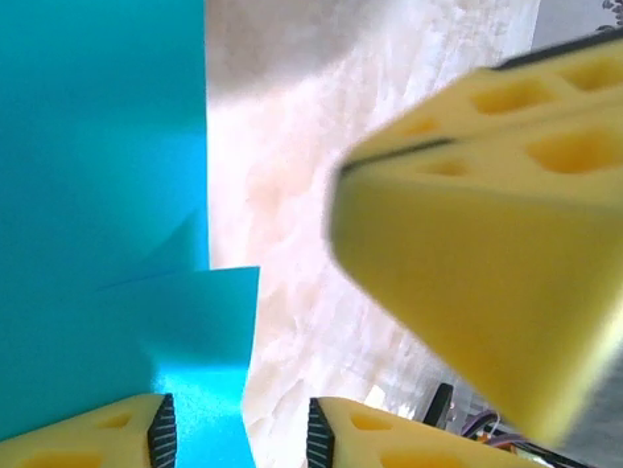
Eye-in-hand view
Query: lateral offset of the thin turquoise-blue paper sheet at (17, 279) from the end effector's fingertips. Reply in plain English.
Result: To line the gripper up with the thin turquoise-blue paper sheet, it needs to move 3 cm to the left.
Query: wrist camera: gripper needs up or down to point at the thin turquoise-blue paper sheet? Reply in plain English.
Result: Pointing the TCP at the thin turquoise-blue paper sheet means moving it in the image up.
